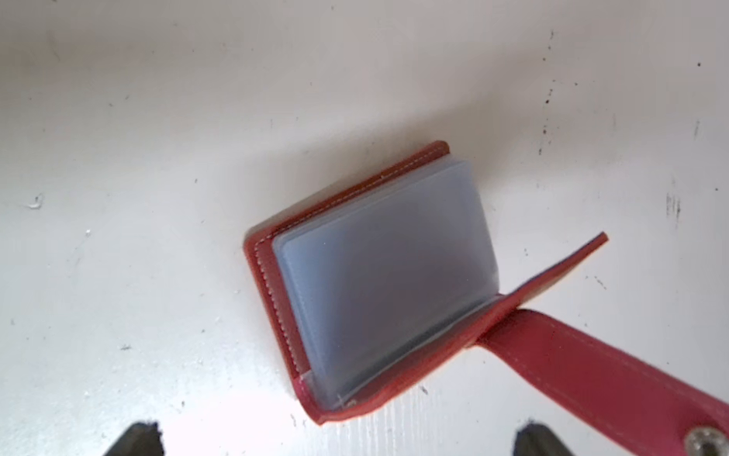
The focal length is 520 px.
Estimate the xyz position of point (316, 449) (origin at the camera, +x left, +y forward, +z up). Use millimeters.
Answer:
(20, 225, -83)

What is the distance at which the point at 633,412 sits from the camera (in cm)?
16.7

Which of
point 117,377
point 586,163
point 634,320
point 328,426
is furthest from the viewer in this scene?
point 634,320

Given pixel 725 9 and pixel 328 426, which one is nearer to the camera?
pixel 328 426

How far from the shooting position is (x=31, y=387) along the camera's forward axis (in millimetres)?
164

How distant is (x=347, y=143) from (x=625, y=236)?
0.696 ft

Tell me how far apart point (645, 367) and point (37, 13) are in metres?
0.213

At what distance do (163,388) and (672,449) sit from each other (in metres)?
0.160

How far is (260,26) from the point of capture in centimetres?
18.7

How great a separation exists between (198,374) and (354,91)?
0.391ft

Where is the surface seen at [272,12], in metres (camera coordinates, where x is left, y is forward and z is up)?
(0.036, 0.189, 0.077)

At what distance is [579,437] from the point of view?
0.331 m

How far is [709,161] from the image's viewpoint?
0.387 metres

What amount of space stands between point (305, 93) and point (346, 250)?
0.198 feet

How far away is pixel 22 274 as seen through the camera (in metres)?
0.158

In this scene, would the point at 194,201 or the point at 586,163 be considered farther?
the point at 586,163

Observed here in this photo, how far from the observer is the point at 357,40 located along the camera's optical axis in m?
0.211

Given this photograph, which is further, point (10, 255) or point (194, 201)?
point (194, 201)

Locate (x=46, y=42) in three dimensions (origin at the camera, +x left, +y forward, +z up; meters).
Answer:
(0.099, 0.151, 0.054)

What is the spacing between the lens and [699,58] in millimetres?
366

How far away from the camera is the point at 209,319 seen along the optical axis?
0.631 ft

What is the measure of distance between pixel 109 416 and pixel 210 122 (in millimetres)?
98

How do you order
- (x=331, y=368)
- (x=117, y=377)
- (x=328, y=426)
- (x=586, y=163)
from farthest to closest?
(x=586, y=163), (x=328, y=426), (x=331, y=368), (x=117, y=377)
